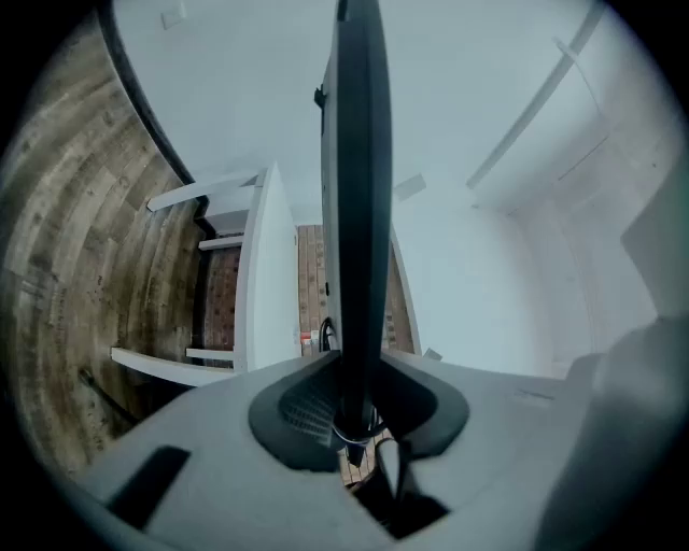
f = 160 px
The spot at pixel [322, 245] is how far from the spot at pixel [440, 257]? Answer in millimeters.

The direct distance between the spot at pixel [440, 257] and the spot at pixel [322, 245] works out to 891 mm.

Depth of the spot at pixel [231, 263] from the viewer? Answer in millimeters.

As far as I can tell, the spot at pixel [231, 263] is 1091 mm from the camera.

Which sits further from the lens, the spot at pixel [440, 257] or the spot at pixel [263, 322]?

Comparing the spot at pixel [440, 257] and the spot at pixel [263, 322], the more distant object is the spot at pixel [440, 257].

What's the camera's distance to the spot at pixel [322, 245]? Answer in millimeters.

Looking through the camera, the spot at pixel [322, 245] is about 1194 mm away.

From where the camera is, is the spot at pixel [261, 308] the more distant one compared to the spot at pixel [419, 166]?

no

